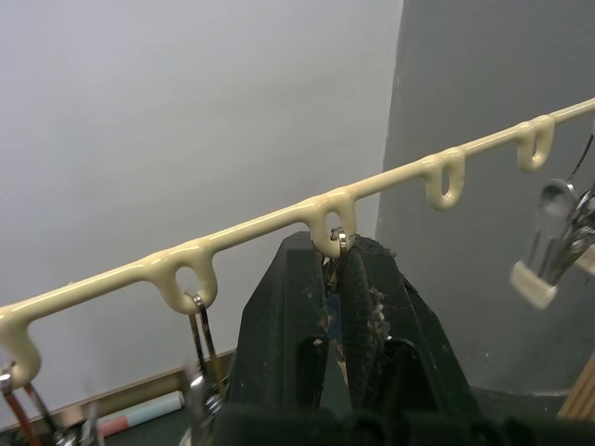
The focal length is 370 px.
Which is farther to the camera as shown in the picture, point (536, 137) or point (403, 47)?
point (403, 47)

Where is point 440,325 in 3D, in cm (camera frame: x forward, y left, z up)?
(6.8, -2.6, -1.9)

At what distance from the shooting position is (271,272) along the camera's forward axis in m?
0.078

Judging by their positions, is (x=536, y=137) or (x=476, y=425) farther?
(x=536, y=137)

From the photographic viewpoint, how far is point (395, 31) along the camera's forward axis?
0.797 meters

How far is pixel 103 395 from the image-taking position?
887mm

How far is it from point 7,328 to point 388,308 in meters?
0.076

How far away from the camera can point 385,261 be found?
0.079 meters

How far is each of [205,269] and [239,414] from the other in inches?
1.60

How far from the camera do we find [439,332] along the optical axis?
2.63 inches

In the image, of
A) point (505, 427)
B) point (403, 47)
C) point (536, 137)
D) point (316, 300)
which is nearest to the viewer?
point (505, 427)

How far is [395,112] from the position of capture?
85.3 centimetres

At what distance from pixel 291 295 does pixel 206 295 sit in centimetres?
2.9

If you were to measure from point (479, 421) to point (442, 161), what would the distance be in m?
0.071

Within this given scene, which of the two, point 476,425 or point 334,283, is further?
point 334,283

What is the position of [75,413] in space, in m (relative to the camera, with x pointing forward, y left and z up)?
(0.860, 0.534, -0.455)

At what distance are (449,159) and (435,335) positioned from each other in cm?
5.6

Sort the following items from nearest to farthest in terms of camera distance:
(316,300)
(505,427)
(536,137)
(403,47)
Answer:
(505,427)
(316,300)
(536,137)
(403,47)

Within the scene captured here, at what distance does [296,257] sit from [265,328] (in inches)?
0.77

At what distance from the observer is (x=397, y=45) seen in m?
0.797

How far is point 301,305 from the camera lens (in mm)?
67

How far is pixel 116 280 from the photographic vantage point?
0.257ft

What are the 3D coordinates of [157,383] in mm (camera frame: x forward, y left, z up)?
(949, 371, -419)
